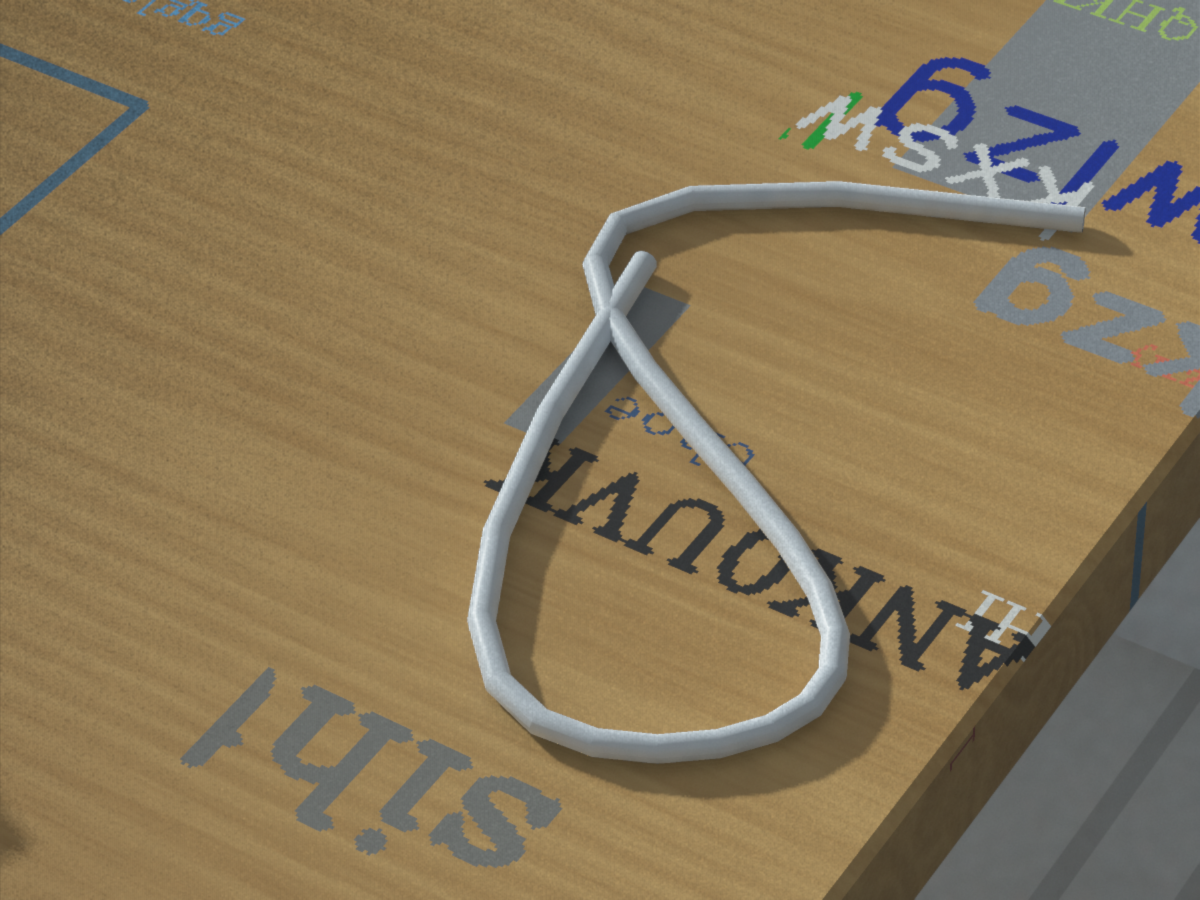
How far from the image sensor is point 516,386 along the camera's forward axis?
27.48 inches

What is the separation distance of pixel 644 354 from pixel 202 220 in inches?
4.07

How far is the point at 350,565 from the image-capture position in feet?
2.178

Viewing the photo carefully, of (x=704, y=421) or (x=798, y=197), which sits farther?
(x=798, y=197)

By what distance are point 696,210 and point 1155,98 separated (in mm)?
102

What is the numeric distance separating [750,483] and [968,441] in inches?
1.75

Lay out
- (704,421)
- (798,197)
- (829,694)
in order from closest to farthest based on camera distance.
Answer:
(829,694) < (704,421) < (798,197)

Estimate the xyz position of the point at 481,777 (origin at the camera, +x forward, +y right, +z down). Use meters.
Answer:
(0.625, -0.020, 0.056)

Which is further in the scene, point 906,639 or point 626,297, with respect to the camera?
point 626,297

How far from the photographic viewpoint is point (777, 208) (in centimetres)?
73.3

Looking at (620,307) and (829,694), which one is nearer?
(829,694)

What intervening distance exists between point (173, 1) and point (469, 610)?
0.205 metres

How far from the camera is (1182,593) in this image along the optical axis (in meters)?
1.755

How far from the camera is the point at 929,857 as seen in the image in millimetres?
636

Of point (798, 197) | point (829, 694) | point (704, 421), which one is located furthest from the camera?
point (798, 197)

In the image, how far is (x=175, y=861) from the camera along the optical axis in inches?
24.15

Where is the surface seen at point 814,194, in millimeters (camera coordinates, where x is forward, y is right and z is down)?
(730, 43, -51)

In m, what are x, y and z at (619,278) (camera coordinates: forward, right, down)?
(0.714, 0.004, -0.034)

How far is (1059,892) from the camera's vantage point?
1.681 m

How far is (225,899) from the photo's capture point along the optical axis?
0.607 metres

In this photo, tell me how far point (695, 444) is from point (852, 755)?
80mm

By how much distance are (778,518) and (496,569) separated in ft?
0.172

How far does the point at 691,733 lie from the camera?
2.046 ft
